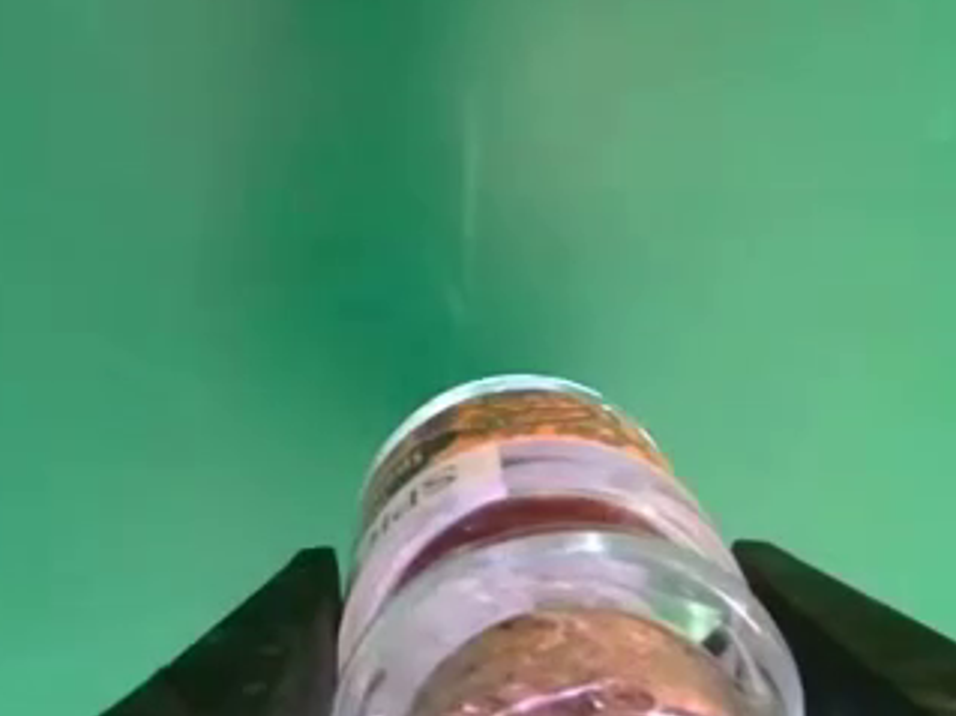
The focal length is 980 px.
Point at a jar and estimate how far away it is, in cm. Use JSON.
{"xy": [564, 687], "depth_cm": 7.5}
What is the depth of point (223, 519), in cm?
16.6
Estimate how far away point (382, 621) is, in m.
0.084
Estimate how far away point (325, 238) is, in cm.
15.3
